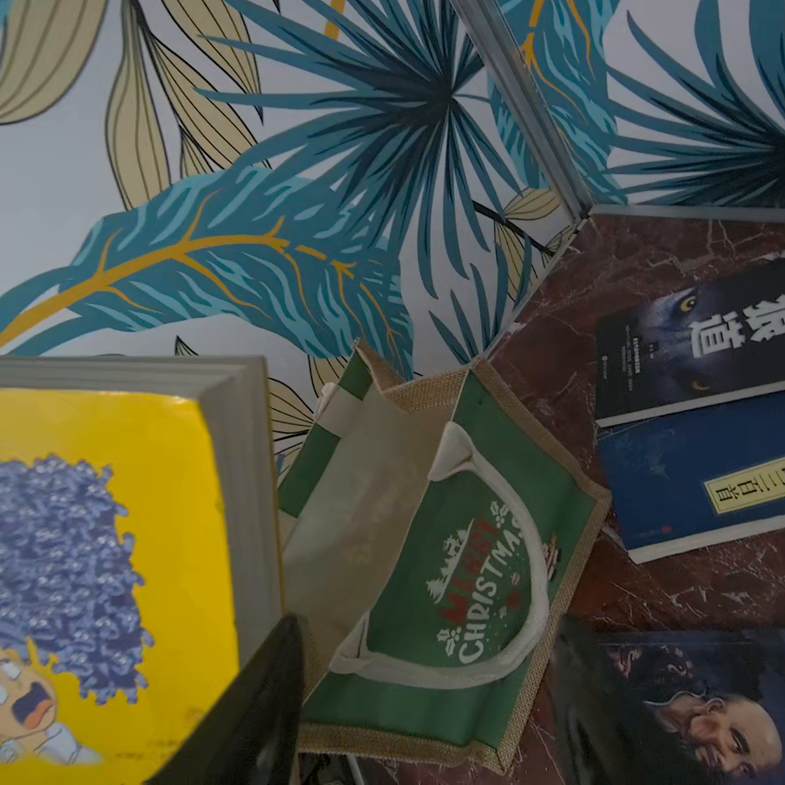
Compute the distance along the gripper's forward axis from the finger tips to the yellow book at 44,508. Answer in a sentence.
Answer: To be level with the yellow book at 44,508, the gripper must still advance 0.034 metres.
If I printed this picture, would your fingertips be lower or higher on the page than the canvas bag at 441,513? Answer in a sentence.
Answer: In the picture, the fingertips appear lower than the canvas bag at 441,513.
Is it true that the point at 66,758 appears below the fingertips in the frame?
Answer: Yes.
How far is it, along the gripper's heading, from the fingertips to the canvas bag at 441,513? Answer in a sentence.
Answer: To be level with the canvas bag at 441,513, the gripper must still advance 0.171 metres.
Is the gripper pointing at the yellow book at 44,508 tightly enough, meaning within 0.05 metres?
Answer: no
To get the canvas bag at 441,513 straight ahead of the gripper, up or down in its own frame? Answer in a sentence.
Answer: In the end effector's frame, the vertical direction toward the canvas bag at 441,513 is down.
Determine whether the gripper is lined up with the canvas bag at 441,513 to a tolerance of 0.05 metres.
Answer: no
